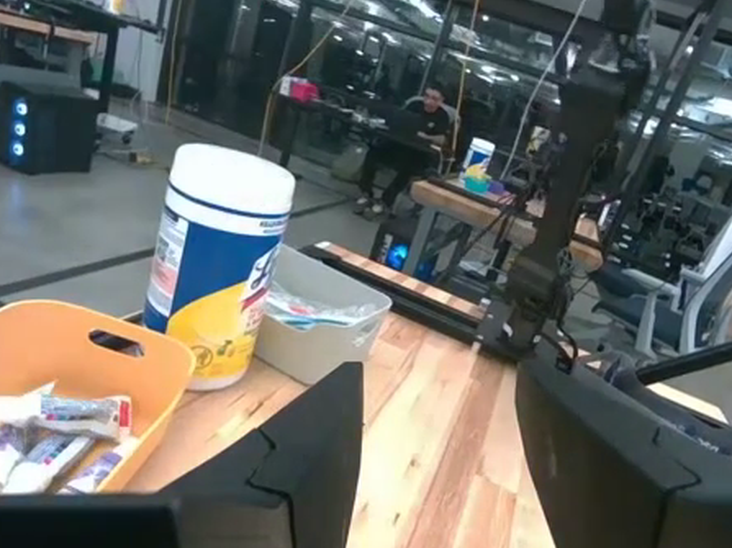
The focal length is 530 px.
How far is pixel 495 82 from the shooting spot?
4.384 m

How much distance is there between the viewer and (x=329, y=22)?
182.76 inches

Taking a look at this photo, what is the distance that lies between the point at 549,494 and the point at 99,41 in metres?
4.553

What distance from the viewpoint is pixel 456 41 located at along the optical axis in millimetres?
4460

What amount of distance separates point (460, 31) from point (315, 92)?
1338 mm

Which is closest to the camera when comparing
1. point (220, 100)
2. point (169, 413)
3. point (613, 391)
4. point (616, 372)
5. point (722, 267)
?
point (169, 413)

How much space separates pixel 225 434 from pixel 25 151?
3.388 metres

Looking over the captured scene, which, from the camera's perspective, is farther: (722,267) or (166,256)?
(722,267)

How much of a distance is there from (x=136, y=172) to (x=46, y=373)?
3.770m

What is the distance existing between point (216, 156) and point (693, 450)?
45.4 cm

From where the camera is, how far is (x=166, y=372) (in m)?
0.430

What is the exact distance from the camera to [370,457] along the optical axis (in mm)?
488

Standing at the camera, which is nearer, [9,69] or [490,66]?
[9,69]

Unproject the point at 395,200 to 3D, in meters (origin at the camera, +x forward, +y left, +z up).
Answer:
(4.494, -0.256, 0.622)

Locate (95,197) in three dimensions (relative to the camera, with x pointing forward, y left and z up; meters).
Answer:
(3.218, 1.588, 0.453)

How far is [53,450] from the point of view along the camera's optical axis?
37.0cm

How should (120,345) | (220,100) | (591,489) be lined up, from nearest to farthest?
(591,489)
(120,345)
(220,100)

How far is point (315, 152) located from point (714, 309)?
11.885ft

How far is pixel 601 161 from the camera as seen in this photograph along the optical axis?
0.662m

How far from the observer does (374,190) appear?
15.203 feet

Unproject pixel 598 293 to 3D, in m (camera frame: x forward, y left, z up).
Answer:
(2.543, -1.148, -0.097)

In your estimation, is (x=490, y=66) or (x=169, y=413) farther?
(x=490, y=66)

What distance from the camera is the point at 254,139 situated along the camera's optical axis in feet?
16.352
